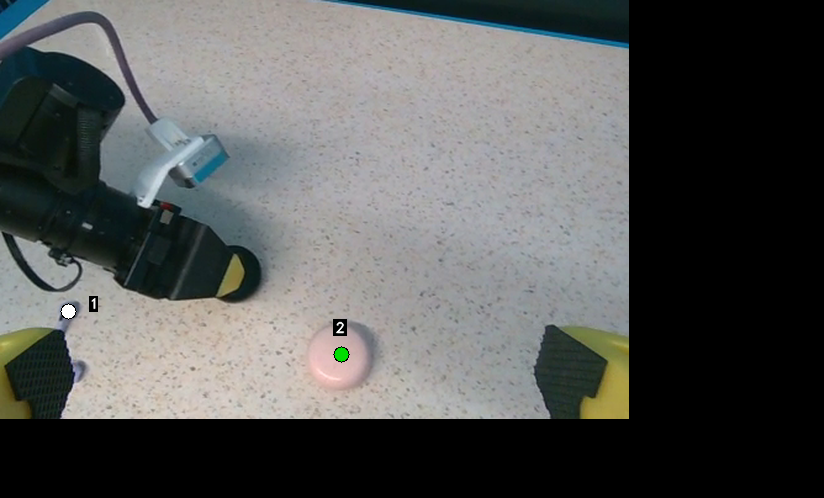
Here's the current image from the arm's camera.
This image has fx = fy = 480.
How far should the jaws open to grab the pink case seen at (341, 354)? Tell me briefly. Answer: I'd say 5.0 cm.
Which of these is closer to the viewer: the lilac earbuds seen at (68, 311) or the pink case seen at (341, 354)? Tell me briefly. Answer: Closer: the pink case
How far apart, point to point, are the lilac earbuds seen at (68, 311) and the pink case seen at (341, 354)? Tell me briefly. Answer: roughly 24.4 cm
